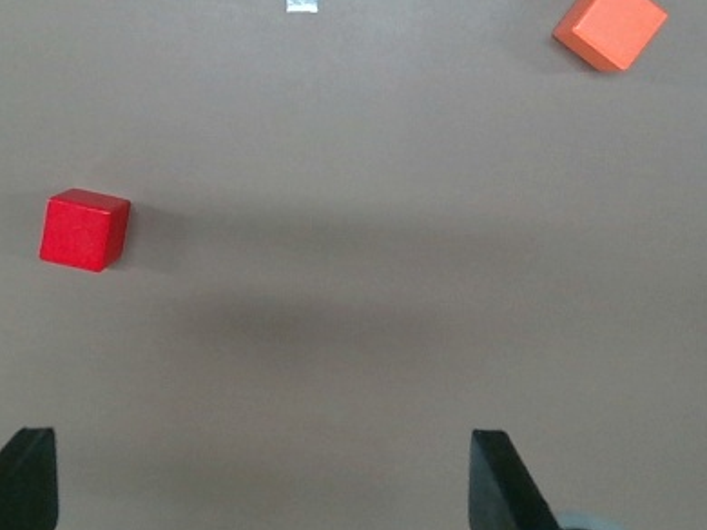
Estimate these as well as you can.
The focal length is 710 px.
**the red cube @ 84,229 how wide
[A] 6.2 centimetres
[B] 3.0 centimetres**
A

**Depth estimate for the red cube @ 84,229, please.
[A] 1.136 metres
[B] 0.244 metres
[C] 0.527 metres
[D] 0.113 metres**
C

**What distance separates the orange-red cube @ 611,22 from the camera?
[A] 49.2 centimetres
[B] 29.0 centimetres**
A

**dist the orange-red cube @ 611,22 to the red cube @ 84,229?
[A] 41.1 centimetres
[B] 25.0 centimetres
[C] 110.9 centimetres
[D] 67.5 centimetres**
A

